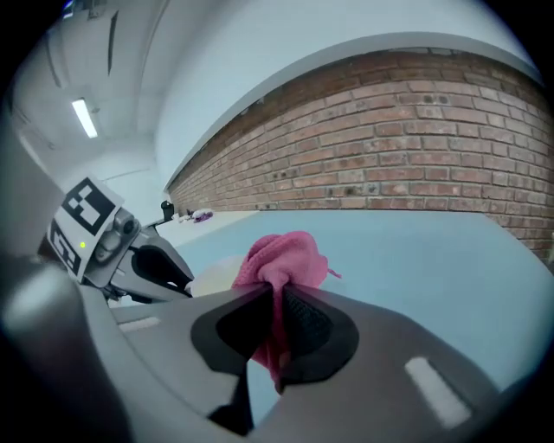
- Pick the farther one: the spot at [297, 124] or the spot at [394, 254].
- the spot at [297, 124]
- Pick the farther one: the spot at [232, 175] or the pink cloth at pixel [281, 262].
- the spot at [232, 175]
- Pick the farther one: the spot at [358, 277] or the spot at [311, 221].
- the spot at [311, 221]
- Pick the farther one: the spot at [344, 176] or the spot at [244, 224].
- the spot at [244, 224]
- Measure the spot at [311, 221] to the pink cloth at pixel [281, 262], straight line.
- around 432mm
